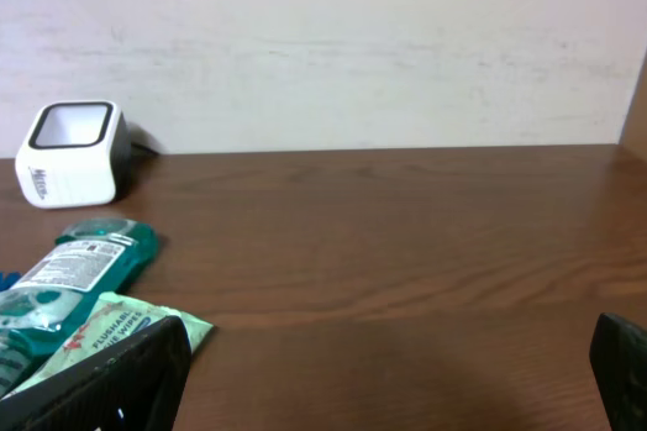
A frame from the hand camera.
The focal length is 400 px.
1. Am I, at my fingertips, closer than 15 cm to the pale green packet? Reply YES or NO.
NO
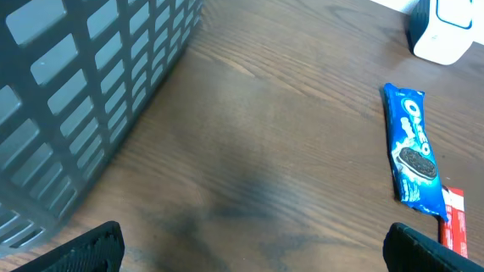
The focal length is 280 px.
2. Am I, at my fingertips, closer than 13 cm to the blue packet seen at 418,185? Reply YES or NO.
NO
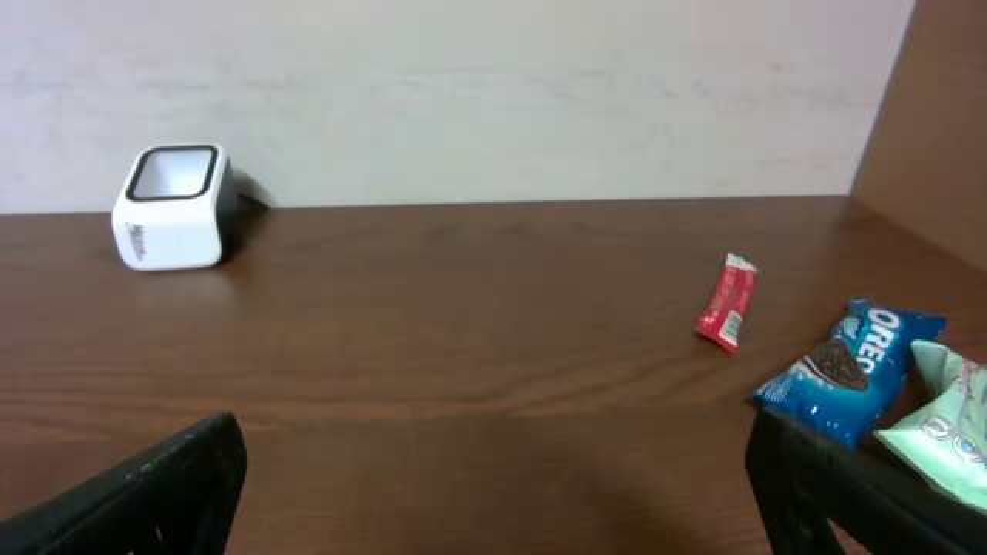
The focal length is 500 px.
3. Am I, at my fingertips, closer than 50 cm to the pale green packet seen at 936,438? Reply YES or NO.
YES
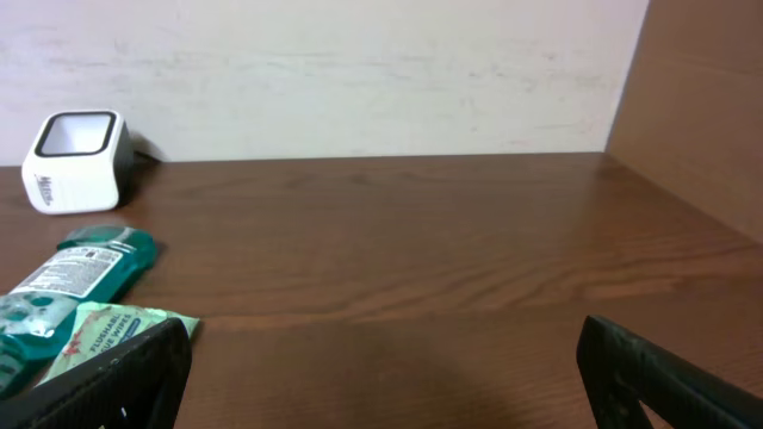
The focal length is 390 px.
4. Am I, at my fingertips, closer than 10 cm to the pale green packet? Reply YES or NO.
NO
